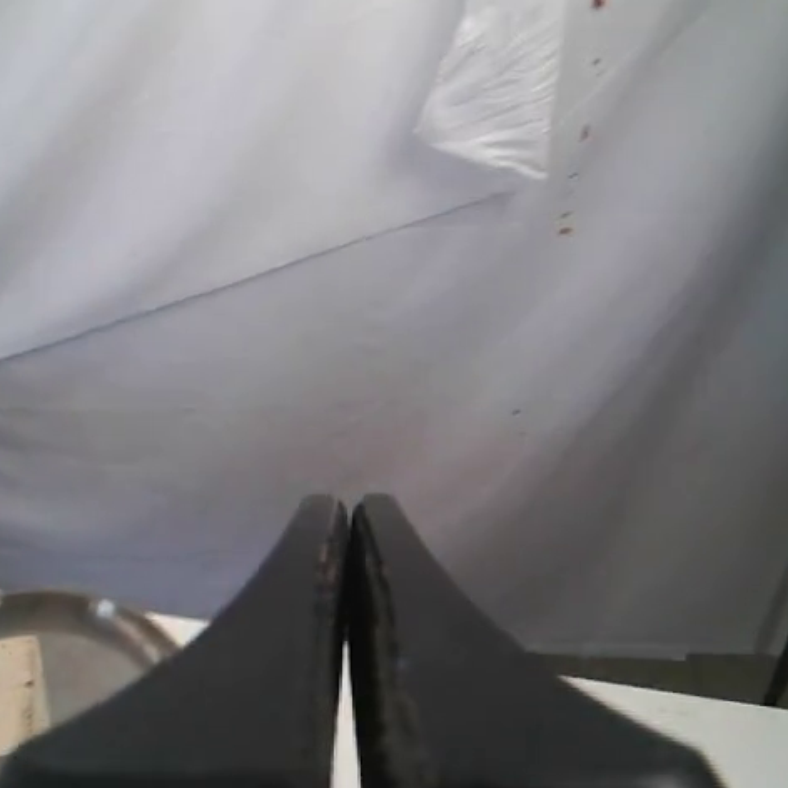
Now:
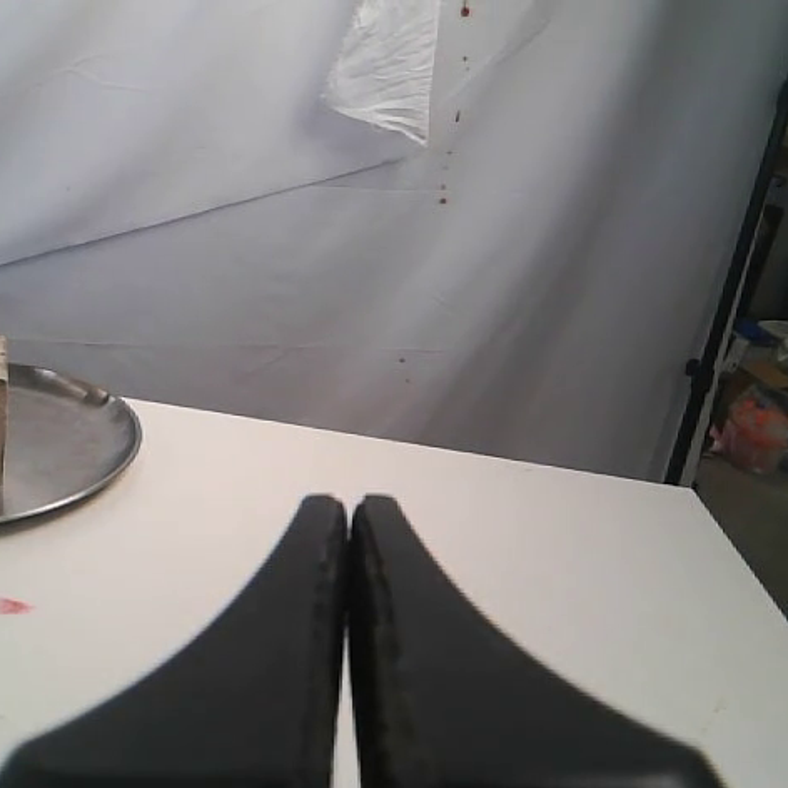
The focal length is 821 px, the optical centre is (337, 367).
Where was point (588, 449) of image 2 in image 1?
[740, 500]
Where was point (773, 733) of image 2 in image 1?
out of view
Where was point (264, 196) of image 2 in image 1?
[353, 242]
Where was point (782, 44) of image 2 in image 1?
out of view
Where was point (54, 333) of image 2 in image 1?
[135, 393]
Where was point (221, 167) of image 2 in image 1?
[302, 215]
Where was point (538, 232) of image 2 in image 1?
[685, 267]
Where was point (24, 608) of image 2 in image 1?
out of view
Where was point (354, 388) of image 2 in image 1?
[463, 439]
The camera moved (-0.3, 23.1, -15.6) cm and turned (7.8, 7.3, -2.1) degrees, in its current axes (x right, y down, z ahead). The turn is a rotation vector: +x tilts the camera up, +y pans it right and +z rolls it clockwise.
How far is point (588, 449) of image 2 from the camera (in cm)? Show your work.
Match in image 1: (740, 500)
Lens distortion: small
Without the rotation = (740, 500) rotated by (-7.8, -7.3, 2.1) degrees = (621, 621)
Parallax in y = 621 − 449 = 172 px
Pixels from centre = 621 − 367 = 254 px
Depth = (focal length × move down − pixels from centre × move ahead) ÷ parallax = (821 × 23.1 − 254 × (-15.6)) ÷ 172 = (18965.1 − (-3962.4)) ÷ 172 = 22927.5 ÷ 172 = 133.3 cm
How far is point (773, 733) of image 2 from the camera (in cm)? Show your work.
Match in image 1: out of view, so can't triangulate
Depth ≈ 44.3 cm
